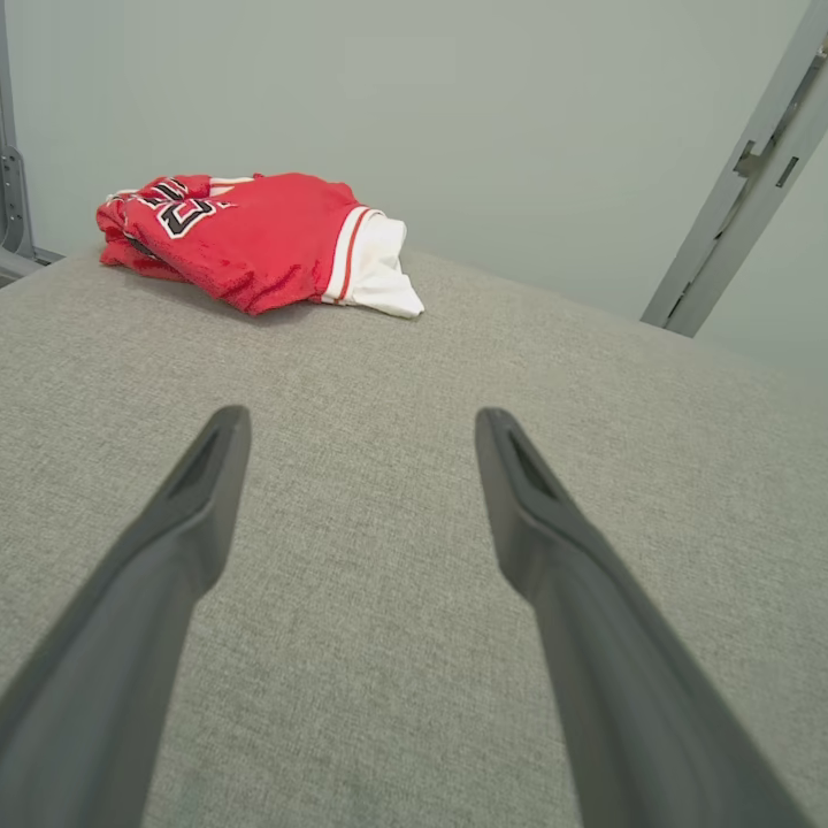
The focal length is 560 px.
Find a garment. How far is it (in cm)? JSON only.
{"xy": [270, 239], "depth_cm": 34.7}
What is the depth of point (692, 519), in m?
0.263
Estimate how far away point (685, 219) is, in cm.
68.0
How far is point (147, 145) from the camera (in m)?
0.816
